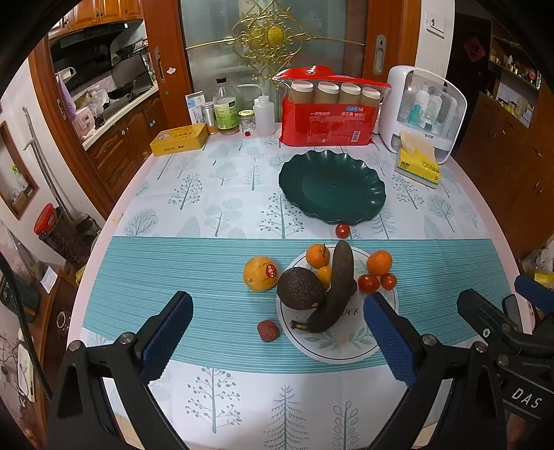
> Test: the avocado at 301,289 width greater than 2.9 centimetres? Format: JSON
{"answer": true}
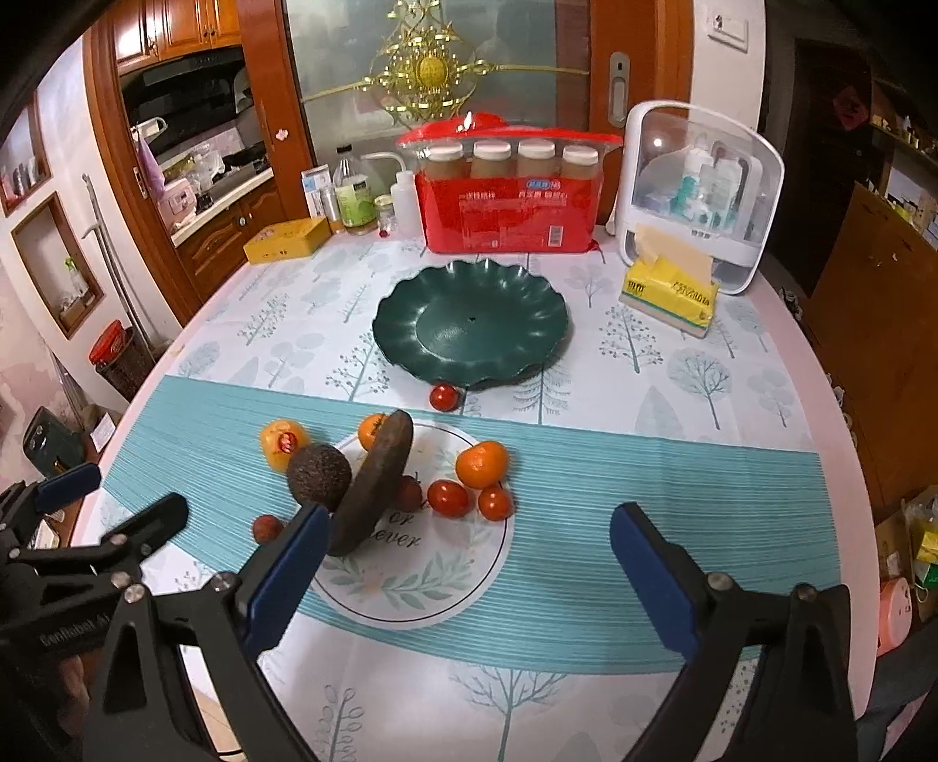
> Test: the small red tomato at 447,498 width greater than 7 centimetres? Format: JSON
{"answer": false}
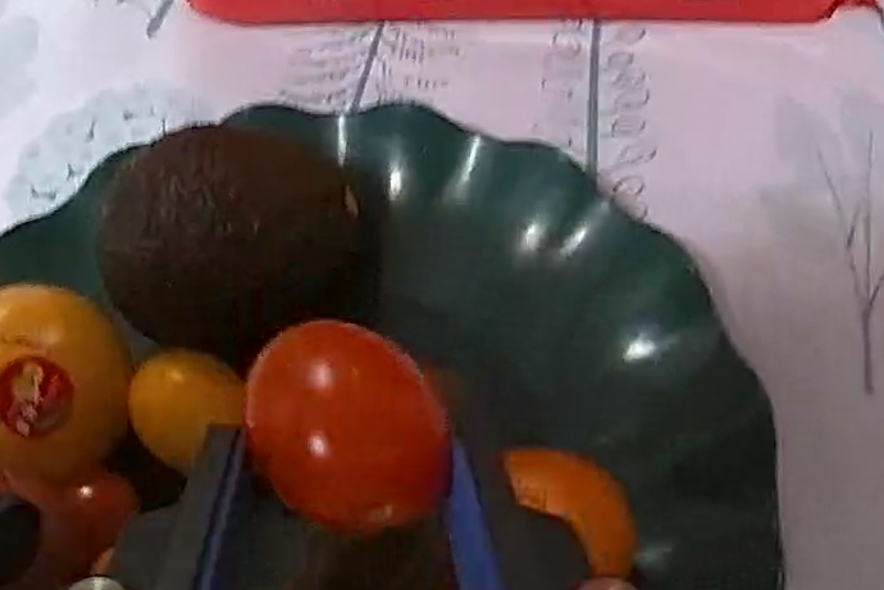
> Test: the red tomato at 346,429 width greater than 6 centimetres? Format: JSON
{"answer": false}
